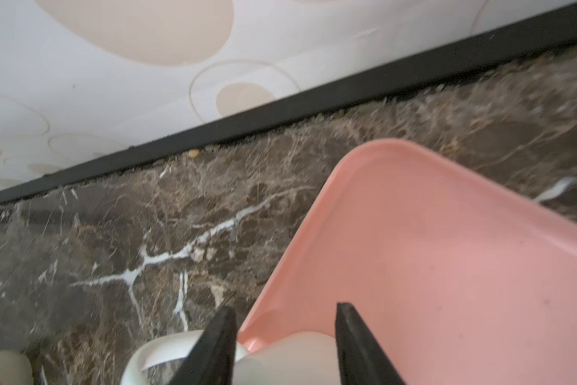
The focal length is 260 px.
Pulling the pink plastic tray seen at [506, 305] to centre it in the picture: is the trailing edge its left or right side?
A) right
B) left
A) right
If you stood in front of the camera looking at it, would the pink plastic tray seen at [506, 305] be on your right?
A) yes
B) no
B) no
